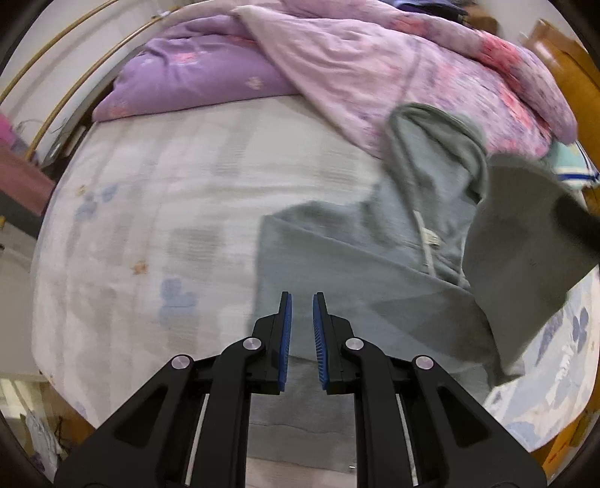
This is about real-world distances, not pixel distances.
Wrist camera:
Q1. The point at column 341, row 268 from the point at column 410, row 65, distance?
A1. I get 0.462 m.

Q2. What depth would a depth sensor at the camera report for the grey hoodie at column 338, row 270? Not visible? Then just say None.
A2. It's about 0.324 m away.

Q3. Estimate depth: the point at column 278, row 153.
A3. That's 0.410 m.

